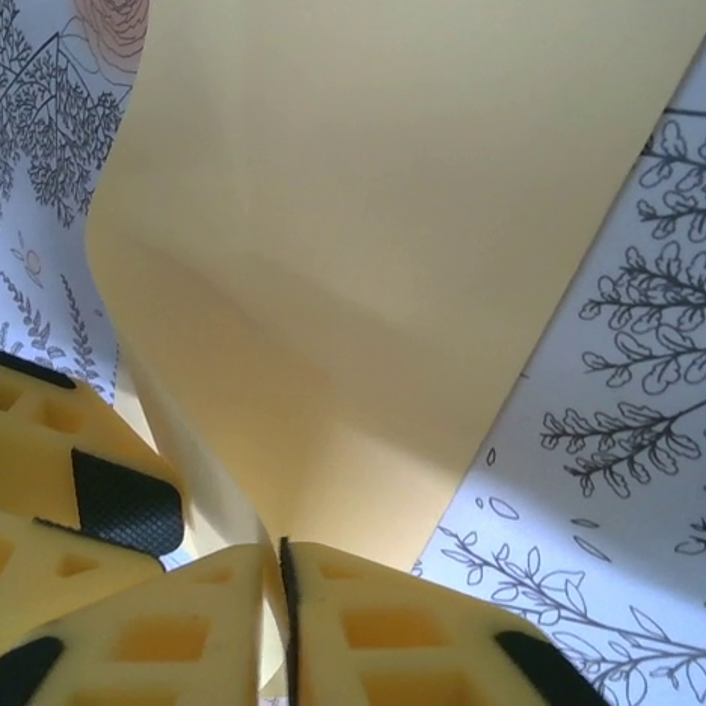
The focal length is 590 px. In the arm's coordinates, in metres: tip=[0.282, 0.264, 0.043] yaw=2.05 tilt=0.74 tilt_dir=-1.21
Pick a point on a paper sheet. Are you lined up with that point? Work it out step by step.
Paper sheet: at (356, 192)
Where the gripper would land if lowered straight down: (382, 481)
Error right in the picture ~ -0.008 m
Error up in the picture ~ 0.055 m
Picture right, in the arm's axes = (cos(yaw), sin(yaw)) = (cos(2.05), sin(2.05)) = (-0.461, 0.887)
Picture up, in the arm's axes = (-sin(yaw), cos(yaw)) = (-0.887, -0.461)
Move = error right * picture right + error up * picture up = -0.008 * (-0.461, 0.887) + 0.055 * (-0.887, -0.461) = (-0.045, -0.032) m
Goal = tip + move = (0.282, 0.264) + (-0.045, -0.032) = (0.237, 0.232) m
Length of the move = sqrt((-0.045)**2 + (-0.032)**2) = 0.055 m
Lined up (within 0.02 m)? 0.055 >= 0.02, so no
